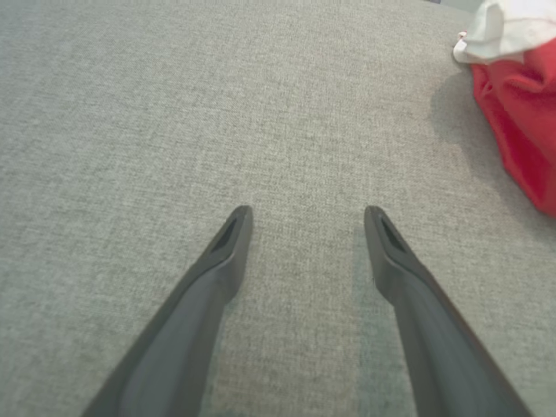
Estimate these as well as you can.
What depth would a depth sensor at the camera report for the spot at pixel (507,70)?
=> about 0.113 metres
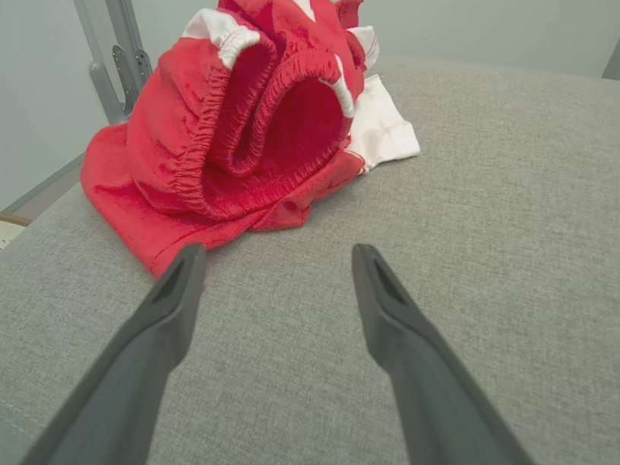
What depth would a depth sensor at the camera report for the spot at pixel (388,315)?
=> about 0.081 metres
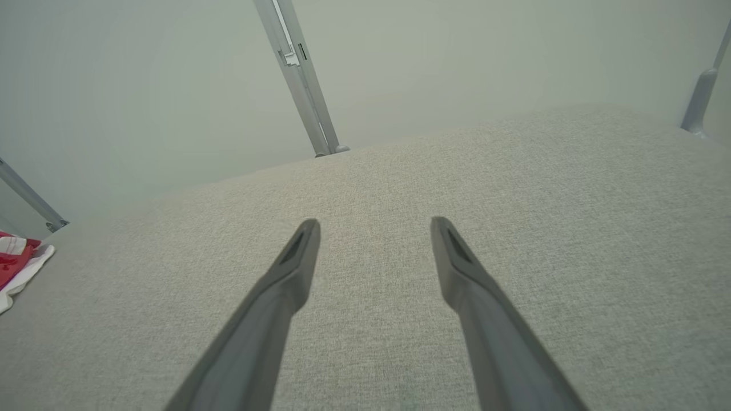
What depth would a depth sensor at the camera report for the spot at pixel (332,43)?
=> about 0.645 metres
